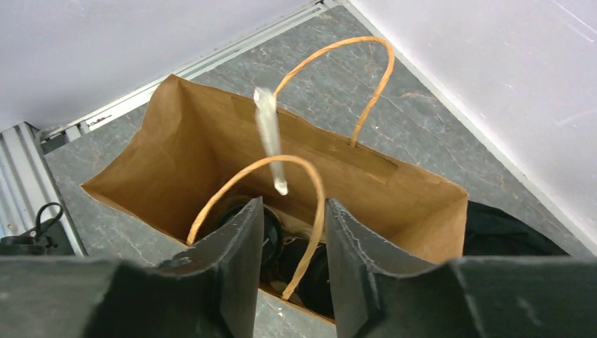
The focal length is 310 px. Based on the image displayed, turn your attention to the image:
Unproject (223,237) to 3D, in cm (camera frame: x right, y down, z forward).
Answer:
(-2.3, 2.1, 9.5)

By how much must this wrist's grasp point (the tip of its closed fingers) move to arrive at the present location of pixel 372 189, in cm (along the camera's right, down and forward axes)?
(7.5, 0.3, 14.9)

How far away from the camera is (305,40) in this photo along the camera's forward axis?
2.212ft

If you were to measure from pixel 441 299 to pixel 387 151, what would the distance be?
0.566 m

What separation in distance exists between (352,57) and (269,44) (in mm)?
184

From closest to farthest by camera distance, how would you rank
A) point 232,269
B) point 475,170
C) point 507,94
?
point 232,269
point 507,94
point 475,170

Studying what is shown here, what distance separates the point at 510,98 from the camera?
530 mm

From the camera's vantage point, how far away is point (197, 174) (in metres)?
0.340

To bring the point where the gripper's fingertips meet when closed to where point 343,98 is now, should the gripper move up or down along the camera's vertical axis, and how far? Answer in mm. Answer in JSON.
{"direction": "up", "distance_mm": 163}

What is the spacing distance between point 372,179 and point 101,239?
18.35 inches

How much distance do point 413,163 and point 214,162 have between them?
37.8 centimetres

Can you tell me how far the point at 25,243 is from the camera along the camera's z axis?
38.3cm

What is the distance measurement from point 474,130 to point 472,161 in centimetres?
7.0

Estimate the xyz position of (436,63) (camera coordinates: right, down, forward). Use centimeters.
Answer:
(28.7, -21.9, 62.0)

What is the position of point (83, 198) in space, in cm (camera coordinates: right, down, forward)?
(-37.4, 5.1, 52.8)

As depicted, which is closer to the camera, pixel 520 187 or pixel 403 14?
pixel 520 187

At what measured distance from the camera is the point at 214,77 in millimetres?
631

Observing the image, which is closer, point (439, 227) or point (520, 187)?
point (439, 227)

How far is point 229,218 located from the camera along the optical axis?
1.287 feet

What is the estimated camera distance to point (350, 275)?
0.264ft

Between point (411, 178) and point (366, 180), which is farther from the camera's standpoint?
point (366, 180)

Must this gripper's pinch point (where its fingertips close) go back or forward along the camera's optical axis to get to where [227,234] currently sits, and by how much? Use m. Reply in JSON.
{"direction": "back", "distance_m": 0.052}

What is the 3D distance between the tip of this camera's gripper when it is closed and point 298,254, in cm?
25.3

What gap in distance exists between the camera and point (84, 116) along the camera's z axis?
62.4 cm

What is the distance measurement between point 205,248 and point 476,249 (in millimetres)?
502

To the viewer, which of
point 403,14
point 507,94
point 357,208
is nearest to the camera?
point 357,208

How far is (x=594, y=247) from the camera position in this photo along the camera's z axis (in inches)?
20.77
